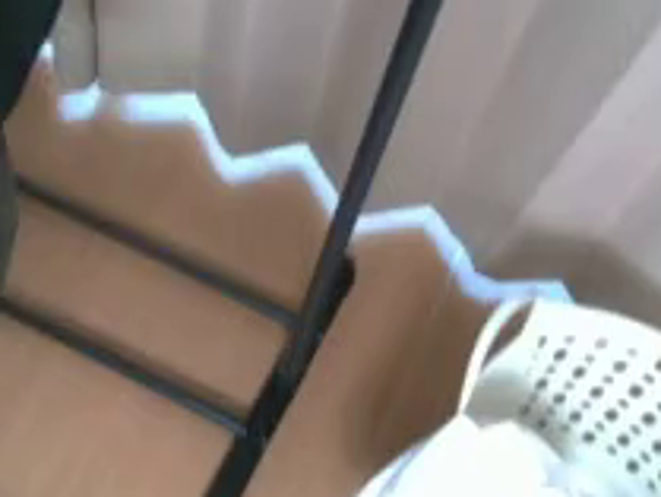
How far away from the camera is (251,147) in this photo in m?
1.417

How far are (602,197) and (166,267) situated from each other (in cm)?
57.6

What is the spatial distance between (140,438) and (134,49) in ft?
1.665

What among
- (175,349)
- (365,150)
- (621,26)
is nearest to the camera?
(365,150)

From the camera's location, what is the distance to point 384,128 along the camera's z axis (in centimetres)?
81.3

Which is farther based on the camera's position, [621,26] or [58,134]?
[58,134]

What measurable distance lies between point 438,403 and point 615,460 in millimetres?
234

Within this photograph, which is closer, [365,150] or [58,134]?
[365,150]

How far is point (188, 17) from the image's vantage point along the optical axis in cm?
131.1

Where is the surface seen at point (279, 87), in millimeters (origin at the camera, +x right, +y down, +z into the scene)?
(-66, -209, 1316)

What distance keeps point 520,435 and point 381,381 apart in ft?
1.274

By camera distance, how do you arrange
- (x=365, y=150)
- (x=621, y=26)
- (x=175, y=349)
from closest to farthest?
(x=365, y=150), (x=621, y=26), (x=175, y=349)

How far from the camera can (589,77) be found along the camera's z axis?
107.8 cm

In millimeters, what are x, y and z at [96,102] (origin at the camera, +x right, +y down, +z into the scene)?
(-338, -210, 1462)

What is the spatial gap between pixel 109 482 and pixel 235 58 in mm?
538

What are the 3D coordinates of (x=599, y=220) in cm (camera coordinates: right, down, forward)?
(33.9, -3.6, 129.6)

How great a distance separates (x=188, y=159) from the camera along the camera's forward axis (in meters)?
1.472

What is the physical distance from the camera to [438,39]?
114.7 centimetres

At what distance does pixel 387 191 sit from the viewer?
1.403 m

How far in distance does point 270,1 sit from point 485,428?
543mm

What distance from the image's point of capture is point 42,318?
1294 millimetres

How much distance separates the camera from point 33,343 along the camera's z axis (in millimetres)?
1295

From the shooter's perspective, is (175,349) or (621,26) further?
(175,349)
